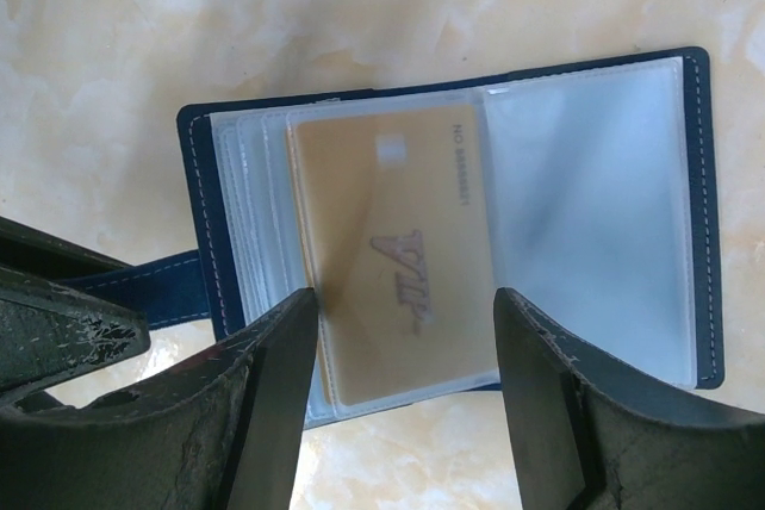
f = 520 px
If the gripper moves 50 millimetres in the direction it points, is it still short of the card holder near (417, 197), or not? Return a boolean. False
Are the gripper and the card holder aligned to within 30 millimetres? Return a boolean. True
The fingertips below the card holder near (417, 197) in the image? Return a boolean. True
